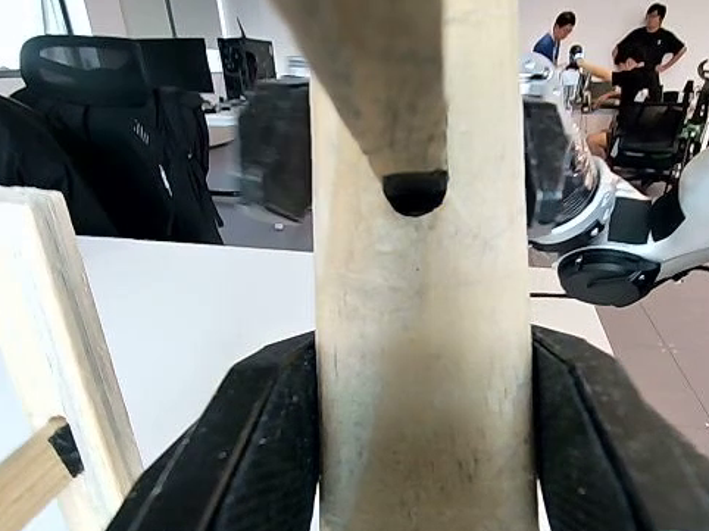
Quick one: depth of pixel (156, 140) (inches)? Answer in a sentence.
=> From the lens, pixel (156, 140) is about 45.9in away.
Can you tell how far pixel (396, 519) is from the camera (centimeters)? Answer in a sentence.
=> The depth of pixel (396, 519) is 7.5cm.
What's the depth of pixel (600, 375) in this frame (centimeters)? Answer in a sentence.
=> Looking through the camera, pixel (600, 375) is about 6.5cm away.
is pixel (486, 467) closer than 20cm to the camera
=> Yes.
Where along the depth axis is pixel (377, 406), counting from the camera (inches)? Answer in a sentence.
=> Seen from the camera, pixel (377, 406) lies at a depth of 3.0in.
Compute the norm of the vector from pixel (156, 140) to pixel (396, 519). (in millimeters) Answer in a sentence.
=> The distance from pixel (156, 140) to pixel (396, 519) is 1233mm.
